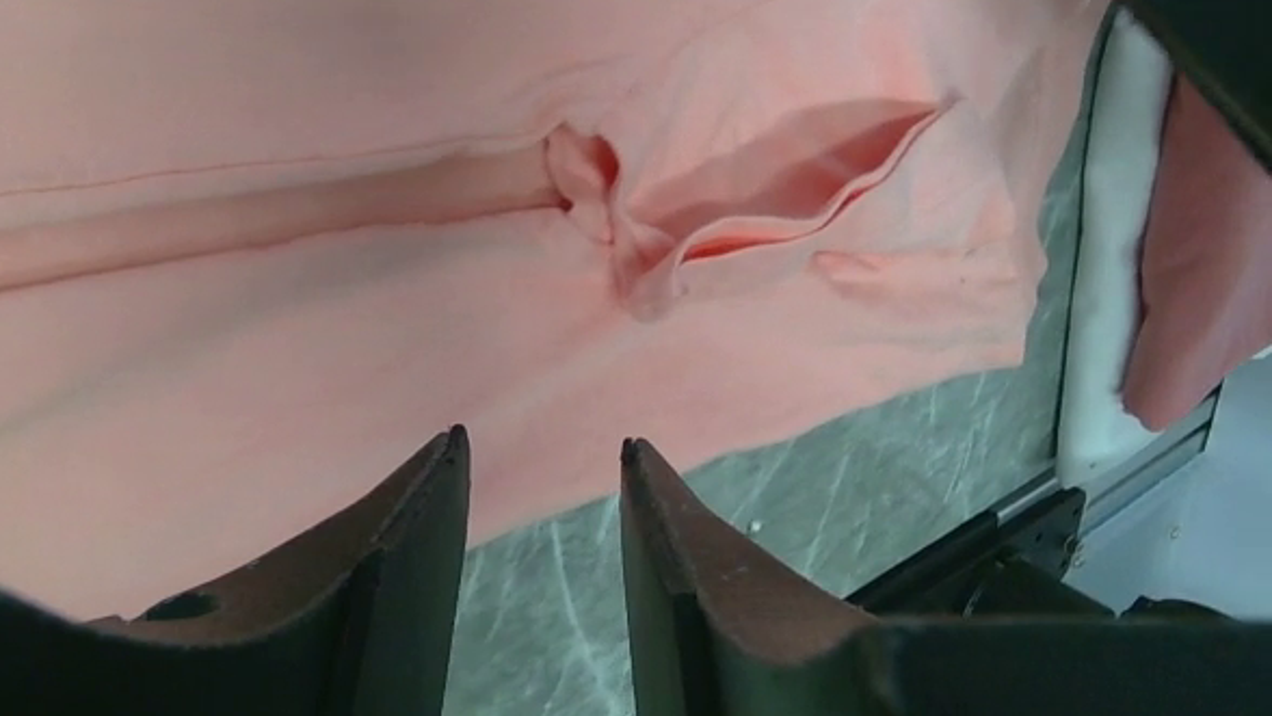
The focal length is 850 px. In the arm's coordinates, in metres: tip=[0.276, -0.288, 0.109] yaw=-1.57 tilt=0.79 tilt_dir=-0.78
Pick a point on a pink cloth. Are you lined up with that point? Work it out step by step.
Pink cloth: pixel (316, 148)
Spot straight below the gripper: (348, 316)
Gap right in the image: about -0.005 m
Gap up in the image: about 0.044 m
Image right, in the arm's axes = (cos(yaw), sin(yaw)) = (cos(-1.57), sin(-1.57)) = (0.001, -1.000)
Image up, in the arm's axes = (-sin(yaw), cos(yaw)) = (1.000, 0.001)
Move = gap right * image right + gap up * image up = -0.005 * (0.001, -1.000) + 0.044 * (1.000, 0.001) = (0.044, 0.005) m
Target = tip + move = (0.276, -0.288) + (0.044, 0.005) = (0.320, -0.283) m
Distance to move = sqrt(0.044^2 + 0.005^2) = 0.044 m
Lined up (within 0.02 m)? 0.044 >= 0.02, so no
